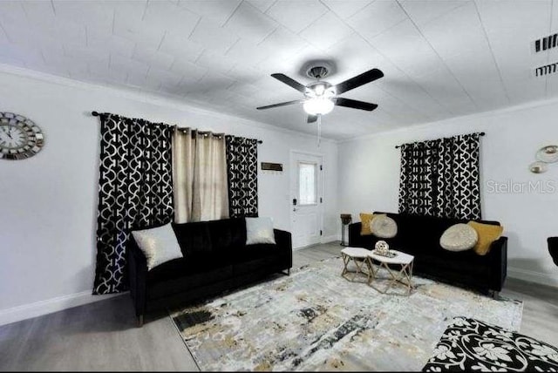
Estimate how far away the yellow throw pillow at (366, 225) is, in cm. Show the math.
Endpoints: (366, 212), (366, 234)
True size ≈ 38.1 cm
Size in pixels = 234 − 212 = 22 px
Focal length ≈ 240 px
Depth = focal length × true size ÷ size in pixels = 240 × 38.1 ÷ 22 = 415.6 cm
